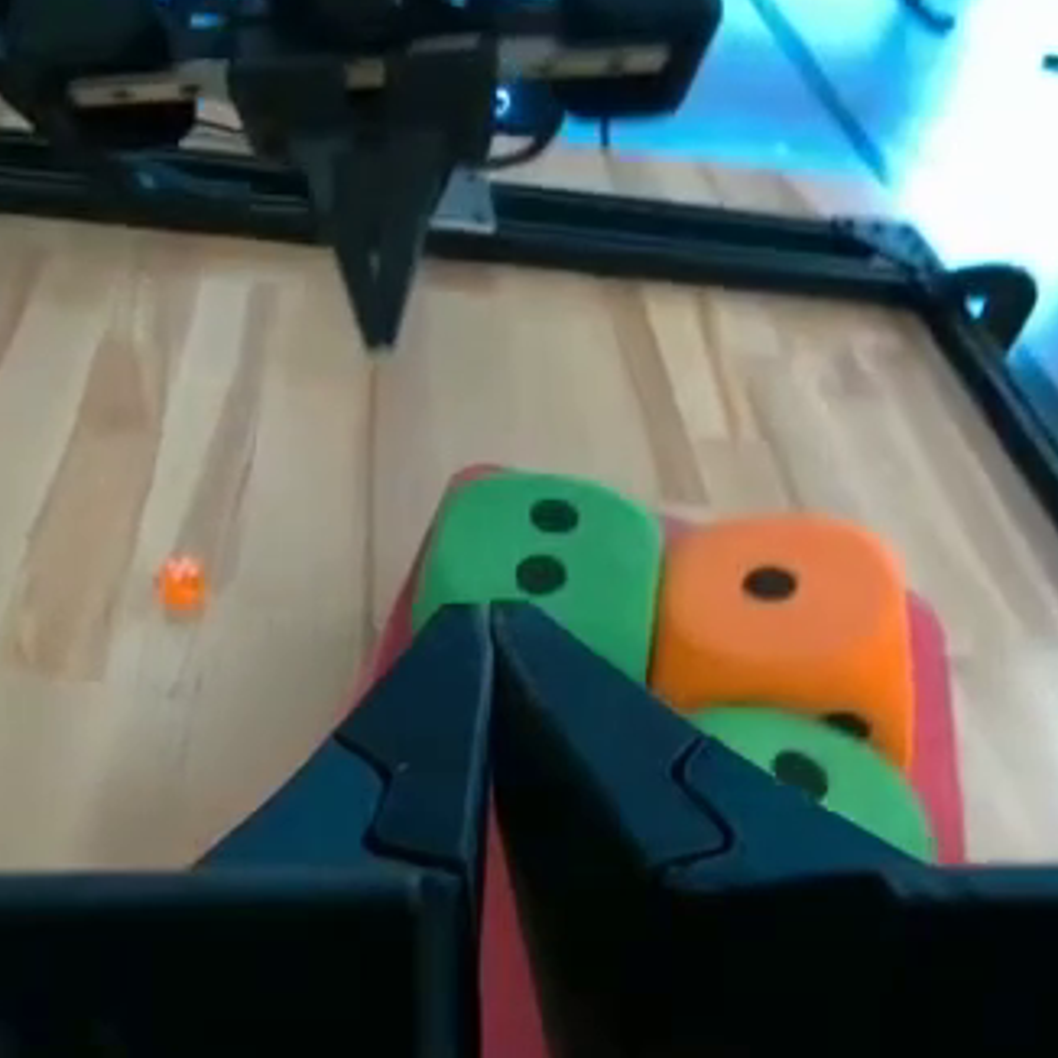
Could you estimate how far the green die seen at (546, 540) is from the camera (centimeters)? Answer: 35.8
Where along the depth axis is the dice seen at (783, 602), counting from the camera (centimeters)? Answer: 34.1
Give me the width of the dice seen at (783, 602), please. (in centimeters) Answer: 7.6
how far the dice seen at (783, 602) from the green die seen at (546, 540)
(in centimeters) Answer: 7.9
